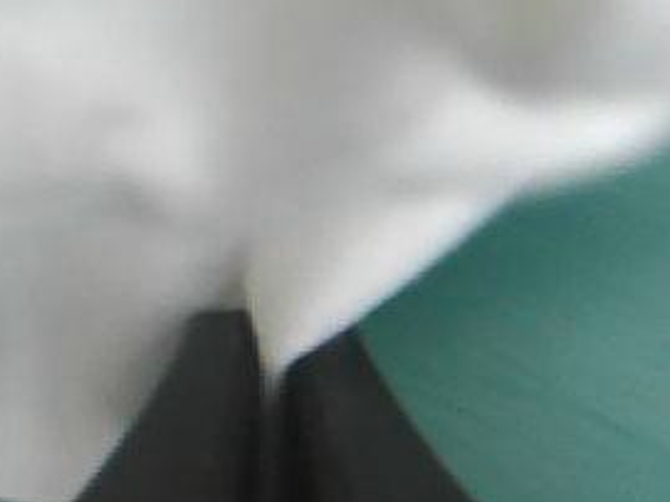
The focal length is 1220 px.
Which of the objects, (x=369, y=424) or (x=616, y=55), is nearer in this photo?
(x=369, y=424)

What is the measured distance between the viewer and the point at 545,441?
0.152 metres

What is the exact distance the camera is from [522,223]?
0.142 metres

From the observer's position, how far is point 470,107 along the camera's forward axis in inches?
5.30

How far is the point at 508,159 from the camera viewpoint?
0.138m

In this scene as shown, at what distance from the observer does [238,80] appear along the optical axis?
0.429 ft

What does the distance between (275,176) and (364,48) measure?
0.67 inches

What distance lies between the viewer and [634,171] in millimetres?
140

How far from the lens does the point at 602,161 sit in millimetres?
140

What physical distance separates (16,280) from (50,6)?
0.104 feet

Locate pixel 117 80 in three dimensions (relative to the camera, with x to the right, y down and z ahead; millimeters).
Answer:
(-23, -18, 129)

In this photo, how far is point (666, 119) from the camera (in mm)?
138

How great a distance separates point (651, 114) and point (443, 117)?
0.023 metres

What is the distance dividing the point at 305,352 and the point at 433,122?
36mm

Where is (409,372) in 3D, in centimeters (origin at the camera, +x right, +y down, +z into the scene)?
(0.9, 1.4, 14.9)

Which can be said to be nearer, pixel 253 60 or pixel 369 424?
pixel 369 424

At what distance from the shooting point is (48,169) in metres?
0.131

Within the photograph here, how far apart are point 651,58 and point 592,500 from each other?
0.055m

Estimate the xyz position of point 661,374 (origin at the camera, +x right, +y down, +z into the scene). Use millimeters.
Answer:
(38, 14, 150)

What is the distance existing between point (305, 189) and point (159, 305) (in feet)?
0.068
